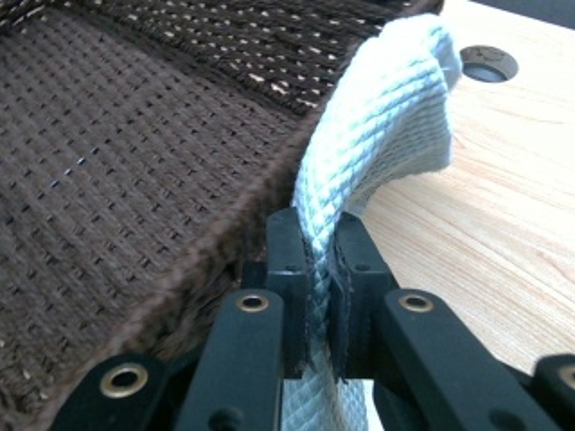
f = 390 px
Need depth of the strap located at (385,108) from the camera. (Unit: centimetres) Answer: About 9.1 centimetres.
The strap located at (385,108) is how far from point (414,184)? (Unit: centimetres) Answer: About 18.2 centimetres.
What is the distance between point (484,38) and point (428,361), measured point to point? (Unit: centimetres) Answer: About 37.7 centimetres.
